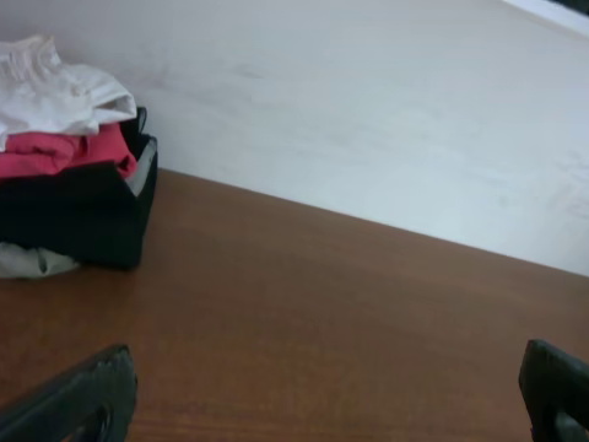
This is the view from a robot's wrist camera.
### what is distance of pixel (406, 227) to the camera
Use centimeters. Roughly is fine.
The camera is 67 cm from pixel (406, 227).

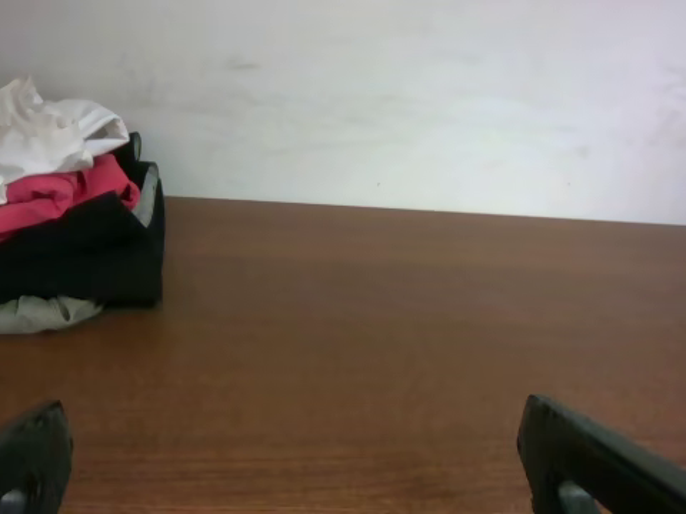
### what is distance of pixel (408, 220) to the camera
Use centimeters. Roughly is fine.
The camera is 63 cm from pixel (408, 220).

